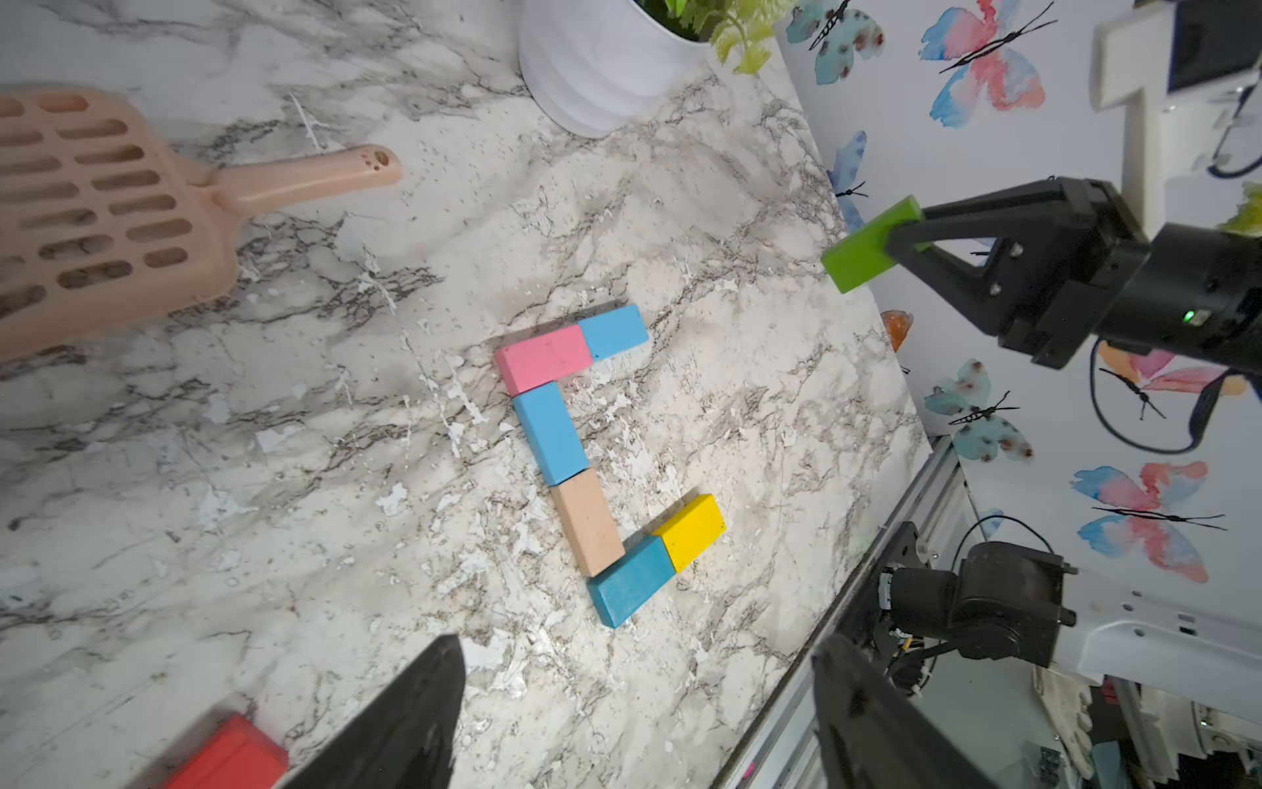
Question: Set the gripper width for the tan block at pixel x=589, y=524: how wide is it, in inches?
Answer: About 1.3 in.

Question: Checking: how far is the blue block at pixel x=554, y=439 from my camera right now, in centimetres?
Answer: About 28.5 cm.

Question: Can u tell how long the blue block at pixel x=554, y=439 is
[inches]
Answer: About 2.3 in.

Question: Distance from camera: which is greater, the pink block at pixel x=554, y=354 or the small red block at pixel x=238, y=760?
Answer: The pink block.

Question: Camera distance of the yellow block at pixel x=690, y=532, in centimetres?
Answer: About 33.4 cm.

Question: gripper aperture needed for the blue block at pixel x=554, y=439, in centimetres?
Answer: About 3.1 cm.

